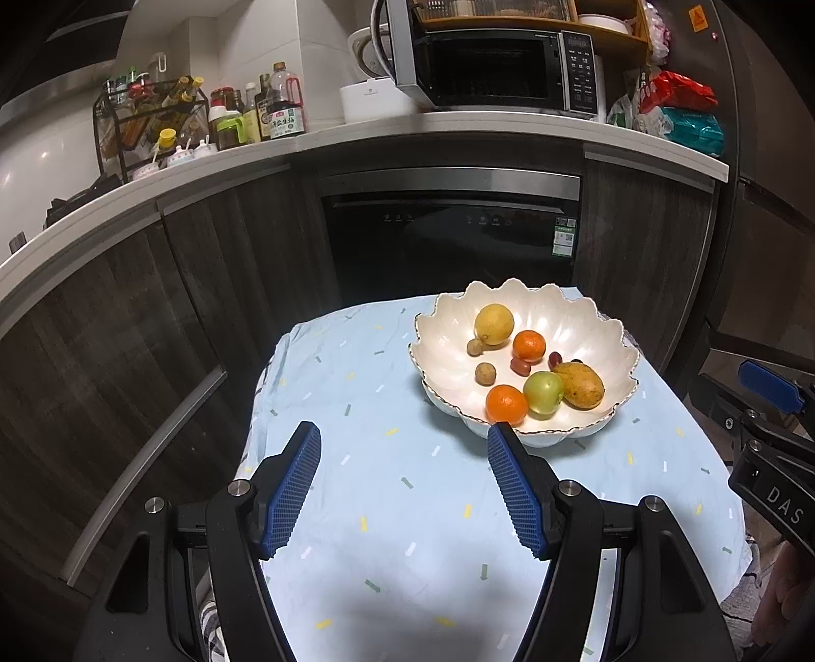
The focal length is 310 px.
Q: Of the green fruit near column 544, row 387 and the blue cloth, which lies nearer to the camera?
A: the blue cloth
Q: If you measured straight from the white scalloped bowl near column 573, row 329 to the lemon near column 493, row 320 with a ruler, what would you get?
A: That's roughly 0.125 m.
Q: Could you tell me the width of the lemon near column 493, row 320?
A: My estimate is 0.052 m.
